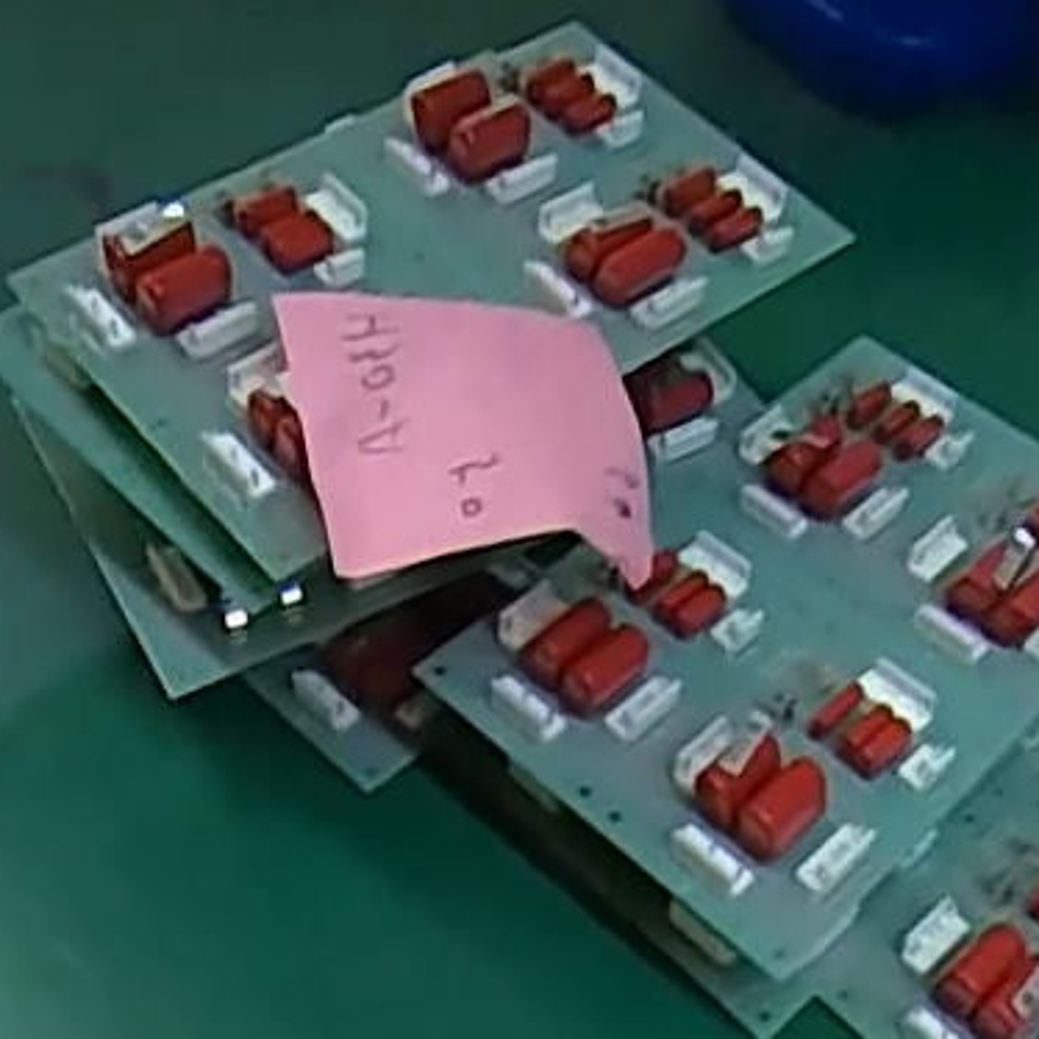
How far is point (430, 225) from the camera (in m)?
0.41
